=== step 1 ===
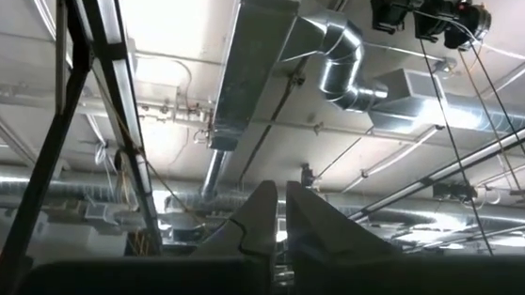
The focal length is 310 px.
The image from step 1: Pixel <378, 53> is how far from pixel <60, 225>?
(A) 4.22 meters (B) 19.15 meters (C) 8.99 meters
A
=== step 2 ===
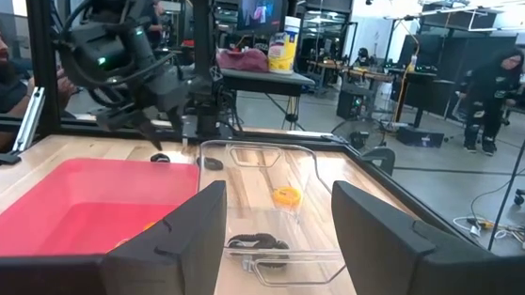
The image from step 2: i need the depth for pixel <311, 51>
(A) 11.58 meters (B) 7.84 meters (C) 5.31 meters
C
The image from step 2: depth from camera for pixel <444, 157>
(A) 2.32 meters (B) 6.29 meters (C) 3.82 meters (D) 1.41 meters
C
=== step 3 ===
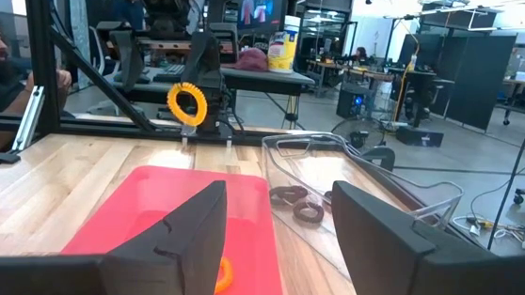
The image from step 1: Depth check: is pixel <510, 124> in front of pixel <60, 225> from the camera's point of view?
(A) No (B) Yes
B
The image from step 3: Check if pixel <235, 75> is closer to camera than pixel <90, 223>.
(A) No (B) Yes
A
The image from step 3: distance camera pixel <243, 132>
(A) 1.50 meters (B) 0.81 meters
B
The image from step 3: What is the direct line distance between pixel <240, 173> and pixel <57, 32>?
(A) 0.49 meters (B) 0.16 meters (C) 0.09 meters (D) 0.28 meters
A
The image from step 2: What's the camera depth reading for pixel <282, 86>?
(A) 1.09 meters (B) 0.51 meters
A
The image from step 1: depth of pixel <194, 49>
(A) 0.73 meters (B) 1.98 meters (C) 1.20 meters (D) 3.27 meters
B
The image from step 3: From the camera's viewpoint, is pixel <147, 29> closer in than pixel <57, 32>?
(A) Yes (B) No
A
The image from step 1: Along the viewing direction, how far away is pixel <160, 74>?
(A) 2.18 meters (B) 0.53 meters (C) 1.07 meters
A
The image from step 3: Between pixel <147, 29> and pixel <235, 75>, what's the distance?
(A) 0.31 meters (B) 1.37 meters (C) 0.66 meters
C
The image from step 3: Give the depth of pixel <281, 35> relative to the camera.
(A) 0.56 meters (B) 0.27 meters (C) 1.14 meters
C
